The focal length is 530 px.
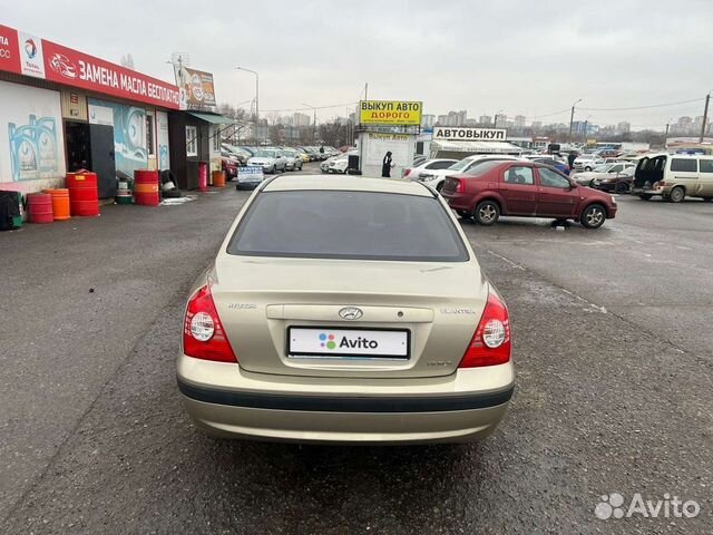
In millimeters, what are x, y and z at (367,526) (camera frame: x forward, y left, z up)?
(2570, -51, -1246)

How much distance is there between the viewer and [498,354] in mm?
2711

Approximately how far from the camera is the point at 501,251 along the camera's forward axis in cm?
1020

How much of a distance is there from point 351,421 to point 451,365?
1.83ft

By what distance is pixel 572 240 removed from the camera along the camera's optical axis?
12023mm

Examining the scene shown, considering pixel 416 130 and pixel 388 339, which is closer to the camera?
pixel 388 339

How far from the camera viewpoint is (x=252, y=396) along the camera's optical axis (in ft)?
8.21

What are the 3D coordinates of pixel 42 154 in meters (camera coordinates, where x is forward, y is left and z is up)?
(12.82, 7.53, 2.71)

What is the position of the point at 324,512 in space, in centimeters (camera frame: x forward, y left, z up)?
(266, 16, -122)

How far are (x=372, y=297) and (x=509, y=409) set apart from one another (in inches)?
71.0

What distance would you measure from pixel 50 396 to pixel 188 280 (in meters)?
3.52

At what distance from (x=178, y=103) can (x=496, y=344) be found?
790 inches

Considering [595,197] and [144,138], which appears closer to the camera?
[595,197]

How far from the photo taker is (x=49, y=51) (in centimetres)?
1196

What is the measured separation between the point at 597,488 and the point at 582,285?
509cm

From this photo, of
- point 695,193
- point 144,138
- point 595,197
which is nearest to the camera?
point 595,197

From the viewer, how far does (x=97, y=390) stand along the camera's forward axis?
385cm

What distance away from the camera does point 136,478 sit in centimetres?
286

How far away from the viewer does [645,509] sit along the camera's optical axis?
2.76 metres

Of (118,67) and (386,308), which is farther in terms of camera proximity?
(118,67)

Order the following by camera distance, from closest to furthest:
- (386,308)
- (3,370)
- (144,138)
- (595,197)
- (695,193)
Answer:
(386,308), (3,370), (595,197), (144,138), (695,193)

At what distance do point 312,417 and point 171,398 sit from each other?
171cm

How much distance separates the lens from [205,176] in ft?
73.5
